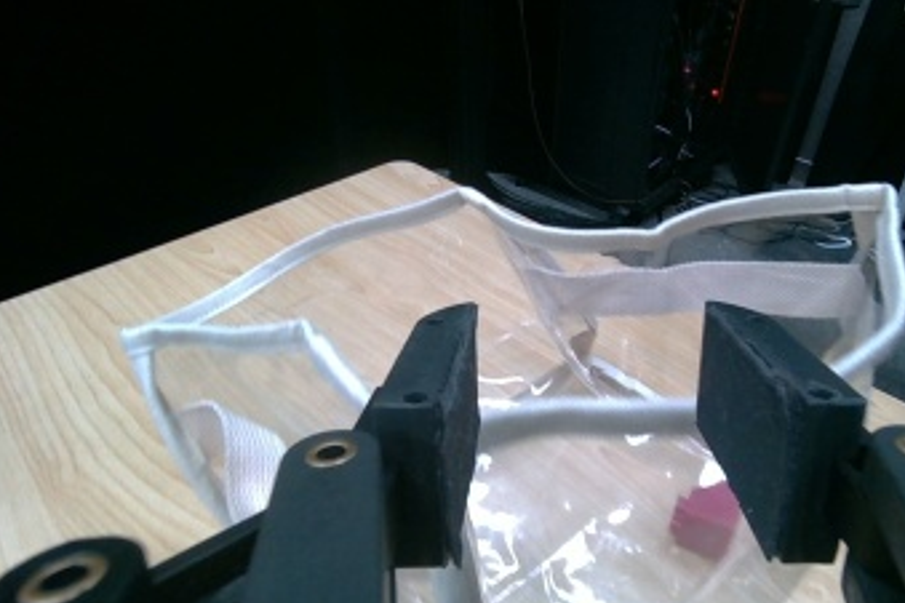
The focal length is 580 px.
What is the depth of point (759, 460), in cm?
8.1
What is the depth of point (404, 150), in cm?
164.1
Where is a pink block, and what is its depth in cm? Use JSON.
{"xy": [706, 518], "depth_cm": 29.7}
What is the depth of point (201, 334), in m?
0.206
